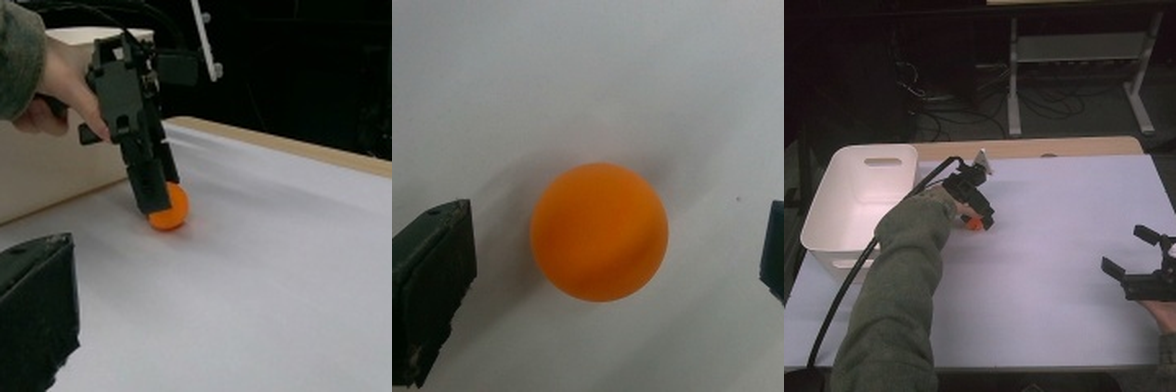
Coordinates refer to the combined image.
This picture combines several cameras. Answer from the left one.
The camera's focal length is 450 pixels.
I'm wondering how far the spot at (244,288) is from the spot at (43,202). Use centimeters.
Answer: The real-world distance between the spot at (43,202) and the spot at (244,288) is approximately 23.8cm.
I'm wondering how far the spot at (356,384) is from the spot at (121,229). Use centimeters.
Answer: The real-world distance between the spot at (121,229) and the spot at (356,384) is approximately 24.7cm.
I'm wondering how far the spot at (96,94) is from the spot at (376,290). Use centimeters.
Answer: The real-world distance between the spot at (376,290) and the spot at (96,94) is approximately 24.8cm.
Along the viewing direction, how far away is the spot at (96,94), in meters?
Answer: The camera is separated from the spot at (96,94) by 0.347m.
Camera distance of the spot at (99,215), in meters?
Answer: From the viewpoint of this photo, the spot at (99,215) is 0.438m away.
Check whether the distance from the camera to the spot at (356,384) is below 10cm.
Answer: No
